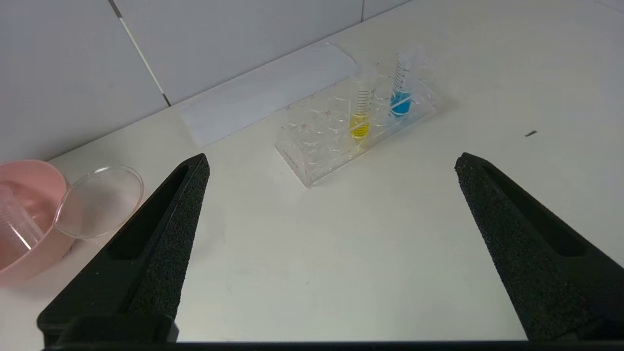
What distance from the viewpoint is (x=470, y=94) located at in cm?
50.2

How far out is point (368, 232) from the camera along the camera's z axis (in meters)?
0.384

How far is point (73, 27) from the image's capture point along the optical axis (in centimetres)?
37.2

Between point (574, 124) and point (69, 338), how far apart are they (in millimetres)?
605

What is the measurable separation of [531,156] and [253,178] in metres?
0.387

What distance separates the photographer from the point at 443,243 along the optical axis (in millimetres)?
373

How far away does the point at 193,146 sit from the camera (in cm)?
46.8

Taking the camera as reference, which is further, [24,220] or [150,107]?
[150,107]

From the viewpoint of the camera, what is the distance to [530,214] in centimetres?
8.6

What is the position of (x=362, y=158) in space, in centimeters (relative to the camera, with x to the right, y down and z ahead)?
(7.6, -2.1, 44.4)

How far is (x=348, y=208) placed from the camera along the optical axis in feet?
1.321

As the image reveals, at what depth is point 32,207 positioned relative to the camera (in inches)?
15.60

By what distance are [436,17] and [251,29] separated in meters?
0.372

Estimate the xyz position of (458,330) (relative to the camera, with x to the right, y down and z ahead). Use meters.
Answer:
(0.155, 0.162, 0.321)

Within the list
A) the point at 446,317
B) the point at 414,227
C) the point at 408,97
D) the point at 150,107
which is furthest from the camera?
the point at 150,107

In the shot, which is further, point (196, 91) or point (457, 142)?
point (196, 91)

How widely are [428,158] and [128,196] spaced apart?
1.262 ft

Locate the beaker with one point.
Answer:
(100,203)
